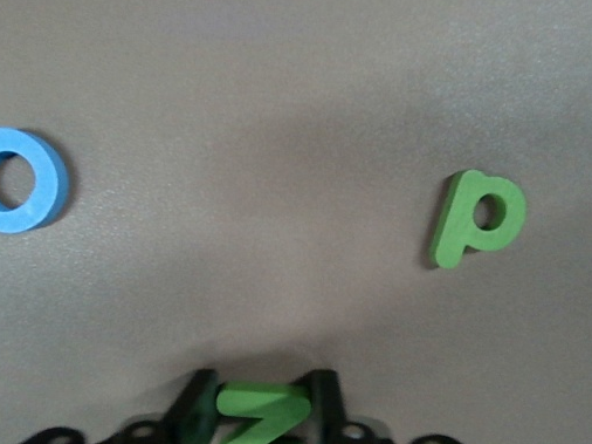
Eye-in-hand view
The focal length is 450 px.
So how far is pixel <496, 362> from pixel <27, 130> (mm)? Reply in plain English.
A straight line from pixel <496, 362> to pixel <27, 130> would be 172 mm long.

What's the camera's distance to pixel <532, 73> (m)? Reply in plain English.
From where the picture was taken, pixel <532, 73> is about 0.145 m away.

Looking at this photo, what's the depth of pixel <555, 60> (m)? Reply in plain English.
Pixel <555, 60> has a depth from the camera of 0.145 m.

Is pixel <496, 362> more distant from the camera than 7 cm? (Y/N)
Y.

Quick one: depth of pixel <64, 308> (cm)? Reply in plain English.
In camera coordinates, pixel <64, 308> has a depth of 14.8 cm.

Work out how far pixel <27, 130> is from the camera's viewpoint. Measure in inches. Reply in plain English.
The z-distance from the camera to pixel <27, 130> is 5.6 in.

